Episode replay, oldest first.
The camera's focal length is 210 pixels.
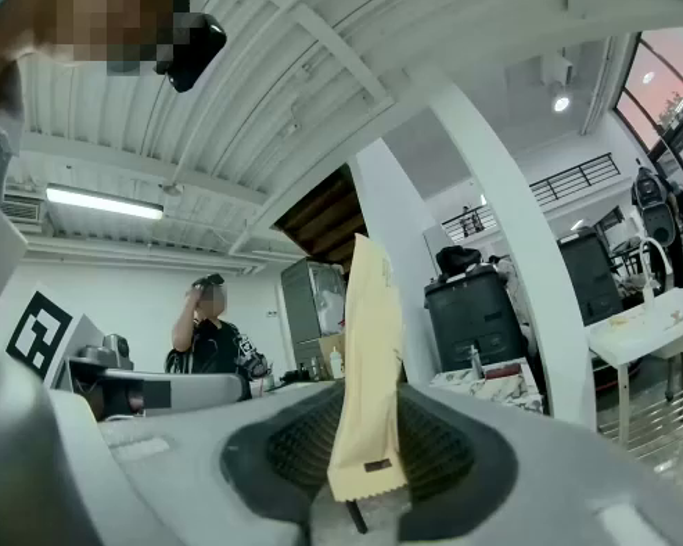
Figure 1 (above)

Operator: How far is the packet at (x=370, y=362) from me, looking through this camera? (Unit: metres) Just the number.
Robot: 0.10
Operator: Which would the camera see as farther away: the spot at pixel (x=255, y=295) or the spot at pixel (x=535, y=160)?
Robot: spot at pixel (x=535, y=160)
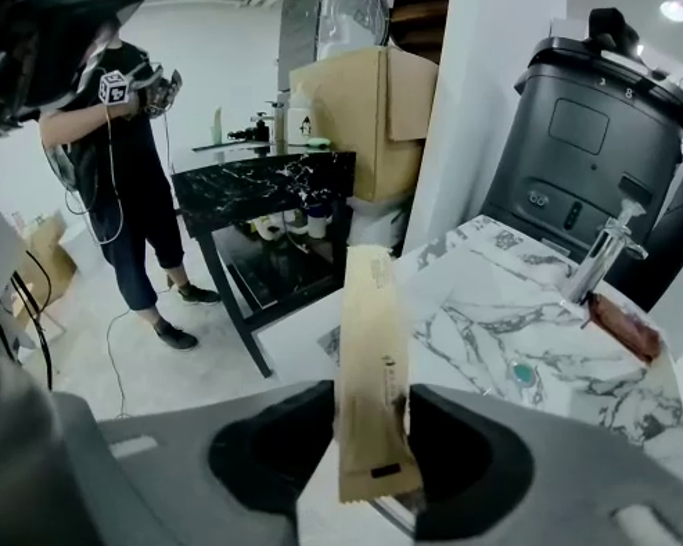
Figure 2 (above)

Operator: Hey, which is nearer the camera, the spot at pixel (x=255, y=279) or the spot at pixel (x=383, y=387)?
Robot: spot at pixel (x=383, y=387)
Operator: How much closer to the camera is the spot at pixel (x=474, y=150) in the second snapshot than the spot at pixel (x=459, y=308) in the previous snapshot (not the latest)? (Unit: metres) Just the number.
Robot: 0.56
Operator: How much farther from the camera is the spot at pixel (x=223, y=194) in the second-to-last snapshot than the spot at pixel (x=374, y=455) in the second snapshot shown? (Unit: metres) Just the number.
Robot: 1.90
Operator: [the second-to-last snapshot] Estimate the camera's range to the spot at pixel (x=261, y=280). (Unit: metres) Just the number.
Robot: 3.82
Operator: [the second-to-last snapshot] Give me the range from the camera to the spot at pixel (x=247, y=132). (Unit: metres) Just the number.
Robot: 1.61
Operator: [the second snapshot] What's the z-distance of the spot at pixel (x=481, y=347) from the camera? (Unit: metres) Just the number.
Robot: 0.28
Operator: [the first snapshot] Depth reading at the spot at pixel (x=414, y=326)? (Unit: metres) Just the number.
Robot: 1.47
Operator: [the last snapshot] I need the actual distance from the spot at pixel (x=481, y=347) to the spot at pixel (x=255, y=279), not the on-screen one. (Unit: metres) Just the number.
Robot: 0.83
